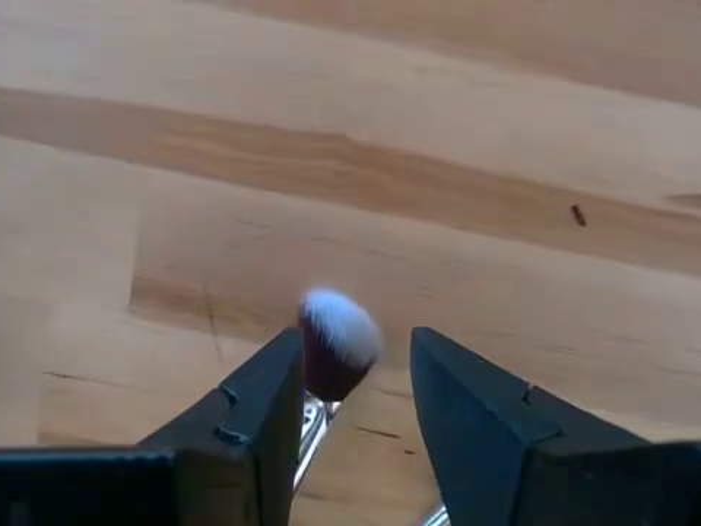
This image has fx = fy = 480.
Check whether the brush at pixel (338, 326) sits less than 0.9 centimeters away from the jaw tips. no
